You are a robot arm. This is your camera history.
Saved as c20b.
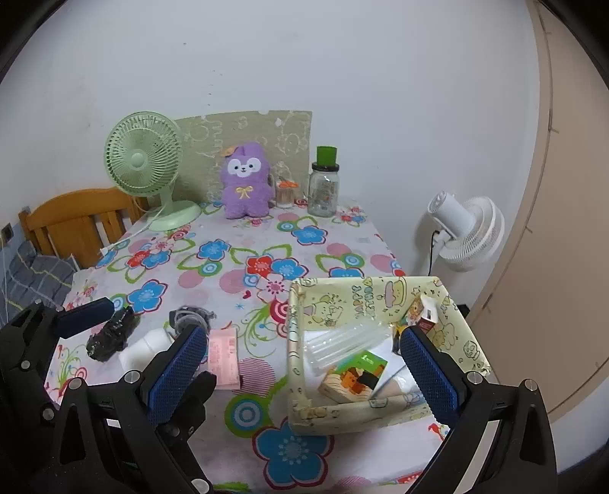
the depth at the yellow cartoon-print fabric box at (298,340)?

approx. 0.202 metres

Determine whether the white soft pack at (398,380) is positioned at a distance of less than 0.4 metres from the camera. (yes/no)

yes

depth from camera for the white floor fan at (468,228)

approx. 0.623 metres

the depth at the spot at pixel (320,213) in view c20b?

approx. 0.624 metres

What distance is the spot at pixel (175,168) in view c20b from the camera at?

approx. 0.467 metres

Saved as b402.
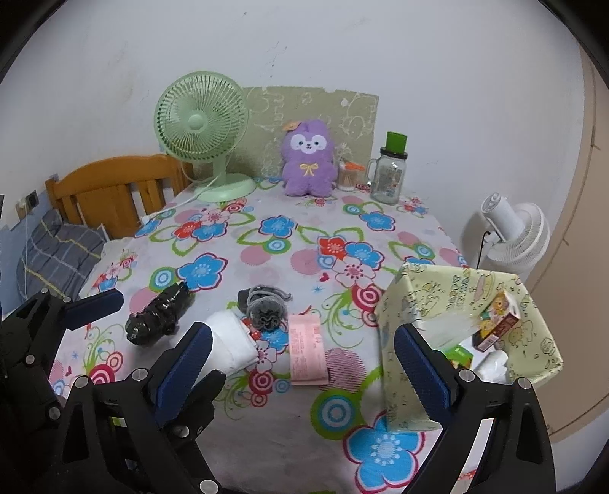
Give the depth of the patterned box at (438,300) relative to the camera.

approx. 0.247 metres

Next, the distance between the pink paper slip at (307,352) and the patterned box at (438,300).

approx. 0.167 metres

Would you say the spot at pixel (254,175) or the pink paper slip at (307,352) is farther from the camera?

the spot at pixel (254,175)

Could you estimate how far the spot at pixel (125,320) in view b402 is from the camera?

approx. 0.260 metres

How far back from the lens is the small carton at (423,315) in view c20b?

approx. 0.241 metres

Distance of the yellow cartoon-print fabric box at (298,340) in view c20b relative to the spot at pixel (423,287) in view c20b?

approx. 0.185 metres

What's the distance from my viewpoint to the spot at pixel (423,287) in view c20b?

approx. 0.280 metres

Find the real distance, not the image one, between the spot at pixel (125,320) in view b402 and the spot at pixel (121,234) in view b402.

approx. 0.779 metres

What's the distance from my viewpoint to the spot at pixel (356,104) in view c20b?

approx. 0.575 metres

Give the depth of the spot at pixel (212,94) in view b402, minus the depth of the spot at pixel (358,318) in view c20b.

0.065 metres

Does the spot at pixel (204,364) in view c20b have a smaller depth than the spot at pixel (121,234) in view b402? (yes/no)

yes

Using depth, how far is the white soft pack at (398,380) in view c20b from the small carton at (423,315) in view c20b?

approx. 0.081 metres

